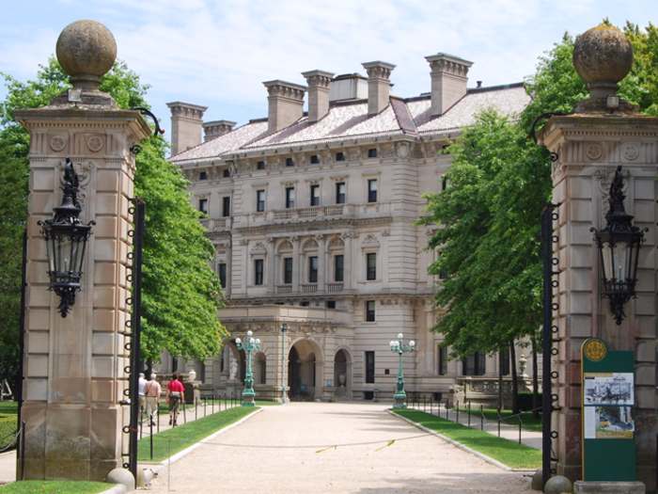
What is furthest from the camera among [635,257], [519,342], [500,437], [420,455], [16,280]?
[519,342]

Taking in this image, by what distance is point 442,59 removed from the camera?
74.6 metres

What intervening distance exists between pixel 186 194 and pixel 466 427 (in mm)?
15883

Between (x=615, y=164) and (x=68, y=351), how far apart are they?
8.89 metres

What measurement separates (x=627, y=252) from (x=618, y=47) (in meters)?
3.28

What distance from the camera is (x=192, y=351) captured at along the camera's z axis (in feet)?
152

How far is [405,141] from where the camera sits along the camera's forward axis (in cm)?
7325

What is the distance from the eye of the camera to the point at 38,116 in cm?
1819

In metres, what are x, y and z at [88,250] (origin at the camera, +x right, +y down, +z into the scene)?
(-3.68, 0.06, 18.02)

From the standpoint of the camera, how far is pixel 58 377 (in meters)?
17.9

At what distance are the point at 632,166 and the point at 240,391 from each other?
55172 millimetres

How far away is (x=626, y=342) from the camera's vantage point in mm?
17875

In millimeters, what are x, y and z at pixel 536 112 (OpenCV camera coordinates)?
(6711, -4352, 38031)

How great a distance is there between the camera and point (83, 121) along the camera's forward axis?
18156 mm

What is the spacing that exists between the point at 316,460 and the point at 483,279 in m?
20.3

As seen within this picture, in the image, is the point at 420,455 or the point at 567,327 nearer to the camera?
the point at 567,327

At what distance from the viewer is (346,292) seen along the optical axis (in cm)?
7569

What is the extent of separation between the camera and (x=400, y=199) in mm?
73875

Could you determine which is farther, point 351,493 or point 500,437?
point 500,437

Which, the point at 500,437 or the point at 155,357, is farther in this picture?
the point at 155,357

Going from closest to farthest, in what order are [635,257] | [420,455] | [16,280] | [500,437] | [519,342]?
[635,257], [420,455], [500,437], [16,280], [519,342]

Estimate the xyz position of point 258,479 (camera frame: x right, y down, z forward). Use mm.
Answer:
(-1206, 3999, 20234)

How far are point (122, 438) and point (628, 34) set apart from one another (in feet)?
76.7
